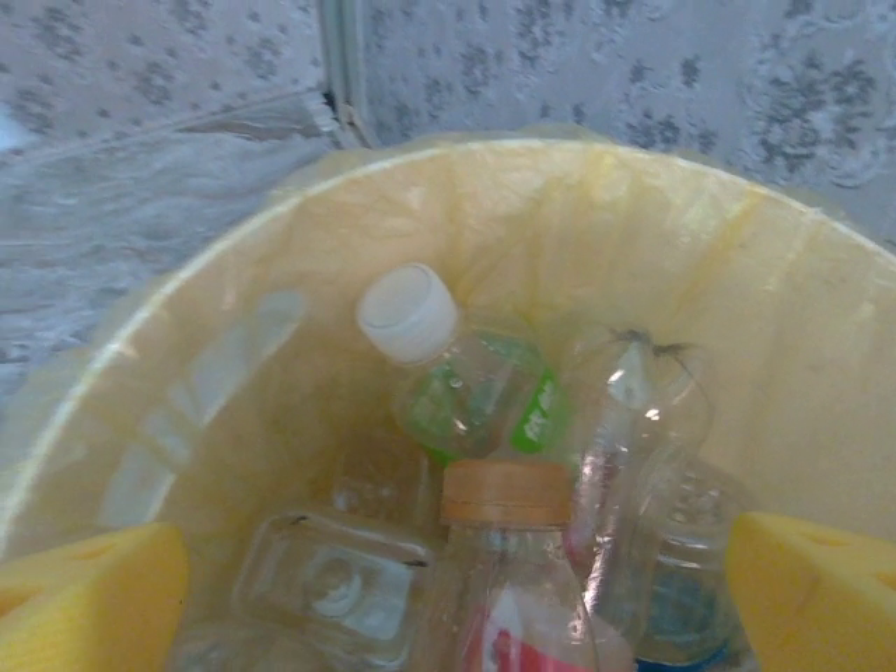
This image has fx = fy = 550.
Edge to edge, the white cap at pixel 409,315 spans 3 centimeters.
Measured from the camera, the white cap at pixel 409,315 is 18 centimeters away.
